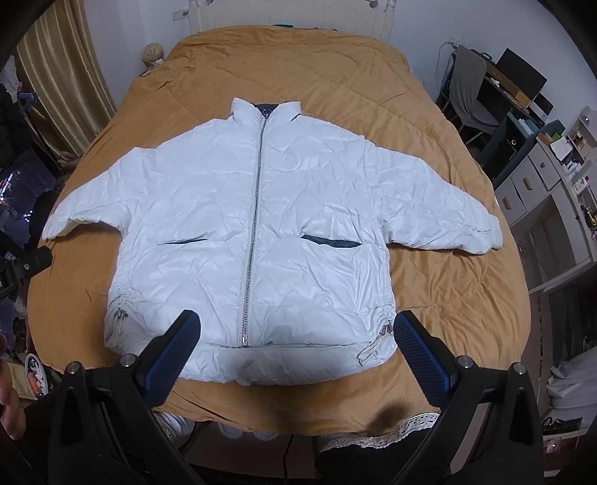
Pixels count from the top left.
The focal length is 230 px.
What's the additional depth of pixel [262, 150] compared with pixel [387, 271], in meters?

Pixel [262, 150] sits 0.145 m further back.

From where this photo was taken, how far away is pixel [388, 160], in meters?

0.487 m or so.

Does the gap between the lens and pixel [212, 379] exceed 0.41 m? True or false?

False

Does pixel [410, 90] sit beyond the 2 m mark from the camera? True or false?

False

Pixel [394, 253] or pixel [296, 167]: which one is farther away from the camera?

It's pixel [296, 167].

What's the spatial distance between pixel [296, 167] and pixel [212, 379], in meters?

0.434 m

Tell me how far it is between pixel [387, 271] and pixel [388, 160]. [meters]

Roughly 0.282 m.

